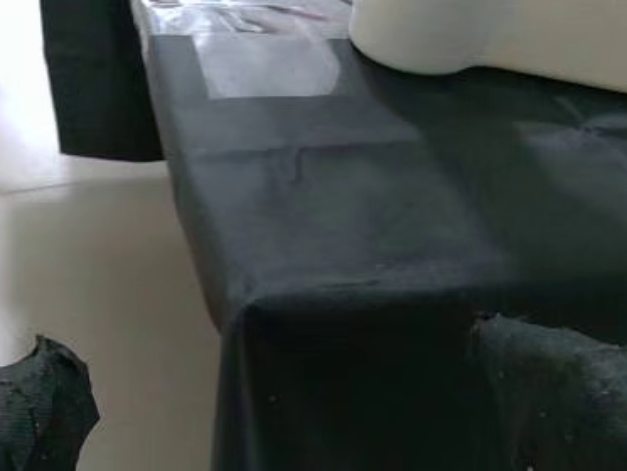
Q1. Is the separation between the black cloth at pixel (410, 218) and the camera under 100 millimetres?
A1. Nope.

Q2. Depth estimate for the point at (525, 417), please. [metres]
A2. 0.091 metres.

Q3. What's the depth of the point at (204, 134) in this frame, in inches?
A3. 9.1 inches.

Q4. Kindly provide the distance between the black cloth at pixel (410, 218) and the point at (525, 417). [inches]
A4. 5.0 inches.

